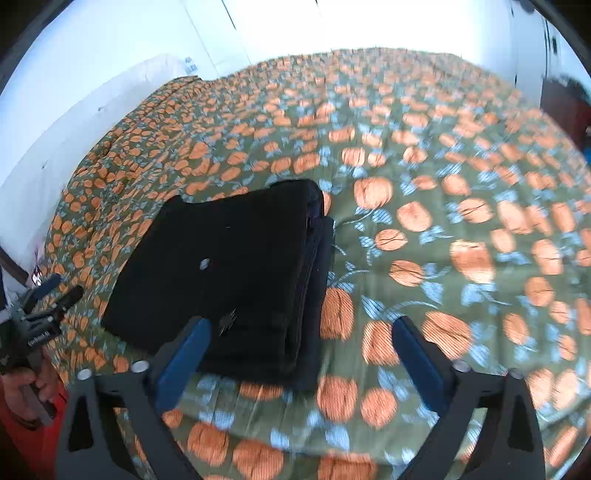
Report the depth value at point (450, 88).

About 38.2 cm.

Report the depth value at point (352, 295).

About 19.5 cm.

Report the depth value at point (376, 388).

About 14.4 cm.

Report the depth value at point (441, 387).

About 5.7 cm.

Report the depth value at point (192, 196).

About 38.4 cm.

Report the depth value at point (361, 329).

About 17.5 cm.

